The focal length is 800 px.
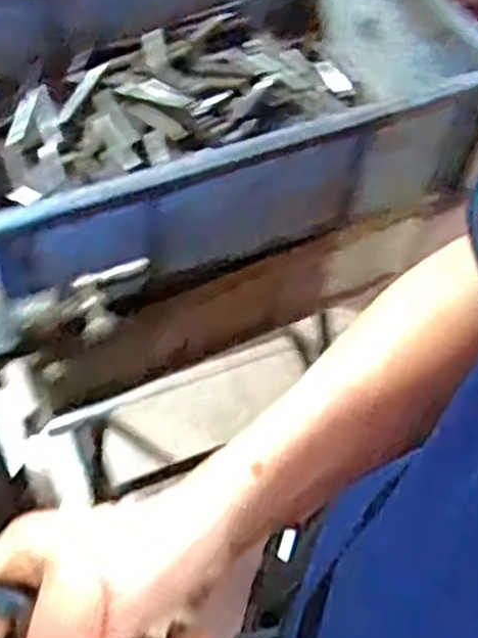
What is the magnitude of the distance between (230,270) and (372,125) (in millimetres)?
208

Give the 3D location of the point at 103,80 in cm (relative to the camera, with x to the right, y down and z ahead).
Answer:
(-14.5, -25.5, 82.4)

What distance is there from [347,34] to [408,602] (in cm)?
68.8

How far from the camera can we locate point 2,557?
1.251 feet

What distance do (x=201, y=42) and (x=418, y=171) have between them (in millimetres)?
278

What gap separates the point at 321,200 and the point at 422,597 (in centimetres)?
47.6

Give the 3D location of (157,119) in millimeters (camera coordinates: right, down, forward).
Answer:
(-81, -201, 784)

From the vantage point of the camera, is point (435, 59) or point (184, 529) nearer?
point (184, 529)

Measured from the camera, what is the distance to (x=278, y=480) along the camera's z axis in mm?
387

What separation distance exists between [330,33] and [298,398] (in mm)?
608

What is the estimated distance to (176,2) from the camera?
884 millimetres

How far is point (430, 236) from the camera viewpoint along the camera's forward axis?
0.99 meters

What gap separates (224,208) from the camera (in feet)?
2.32

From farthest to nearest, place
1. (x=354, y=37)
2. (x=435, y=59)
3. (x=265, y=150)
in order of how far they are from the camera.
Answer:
(x=354, y=37) > (x=435, y=59) > (x=265, y=150)

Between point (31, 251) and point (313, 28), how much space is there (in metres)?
0.46

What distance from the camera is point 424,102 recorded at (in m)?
0.67

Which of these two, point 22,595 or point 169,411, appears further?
point 169,411

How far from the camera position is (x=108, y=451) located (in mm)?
1423

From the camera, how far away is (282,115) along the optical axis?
847 mm

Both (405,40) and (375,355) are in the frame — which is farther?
(405,40)

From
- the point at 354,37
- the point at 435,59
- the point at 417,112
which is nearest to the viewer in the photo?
the point at 417,112

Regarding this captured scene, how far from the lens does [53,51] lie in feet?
2.78

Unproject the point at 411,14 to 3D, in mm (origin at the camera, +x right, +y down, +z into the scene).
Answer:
(179, -313, 798)
